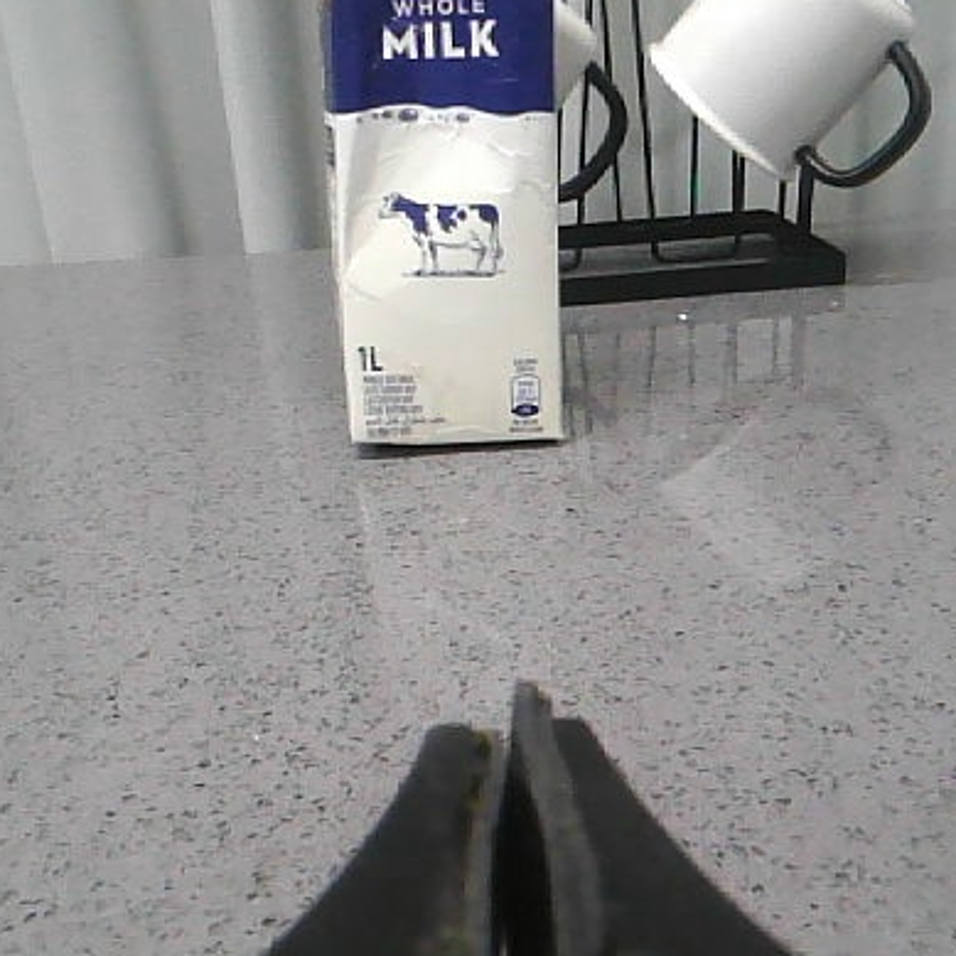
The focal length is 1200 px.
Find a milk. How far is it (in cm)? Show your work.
Pixel: (436, 79)
Opposite edges: (332, 220), (555, 213)
Size in the image = sqrt((555 - 332)**2 + (220 - 213)**2) = 223 px
Physical size ~ 7.2 cm
Depth = focal length * physical size / size in the image = 1200 * 7.2 / 223 = 38.7 cm
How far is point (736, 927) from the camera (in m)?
0.079
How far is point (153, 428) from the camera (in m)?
0.470
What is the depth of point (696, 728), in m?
0.265
